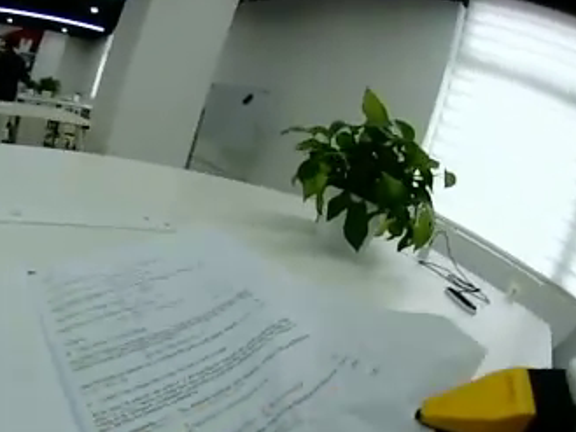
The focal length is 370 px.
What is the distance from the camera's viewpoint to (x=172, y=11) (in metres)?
2.461

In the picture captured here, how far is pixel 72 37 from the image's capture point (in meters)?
5.685

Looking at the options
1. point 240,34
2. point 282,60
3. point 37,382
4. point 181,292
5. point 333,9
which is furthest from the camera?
point 240,34

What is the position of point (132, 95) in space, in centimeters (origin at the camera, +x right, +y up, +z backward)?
(-111.2, 95.6, -250.8)

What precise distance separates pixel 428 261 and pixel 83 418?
1310mm

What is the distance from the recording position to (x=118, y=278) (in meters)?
0.299

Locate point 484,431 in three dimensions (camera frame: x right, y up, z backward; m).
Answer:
(0.080, -0.074, -0.108)

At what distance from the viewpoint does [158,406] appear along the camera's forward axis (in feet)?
0.589

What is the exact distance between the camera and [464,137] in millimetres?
2307

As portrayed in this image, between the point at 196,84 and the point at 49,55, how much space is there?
496.4 centimetres

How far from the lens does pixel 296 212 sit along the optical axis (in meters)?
1.138

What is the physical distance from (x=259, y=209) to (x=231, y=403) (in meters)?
0.780

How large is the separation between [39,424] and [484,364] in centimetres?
59.7

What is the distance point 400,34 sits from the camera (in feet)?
8.820

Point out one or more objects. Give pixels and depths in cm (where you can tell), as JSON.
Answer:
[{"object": "potted plant", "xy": [372, 179]}, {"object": "printed page", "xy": [172, 371], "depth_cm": 21.5}]

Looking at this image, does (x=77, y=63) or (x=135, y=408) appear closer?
(x=135, y=408)

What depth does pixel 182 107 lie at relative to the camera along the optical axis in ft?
9.429

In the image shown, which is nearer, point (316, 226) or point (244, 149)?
point (316, 226)
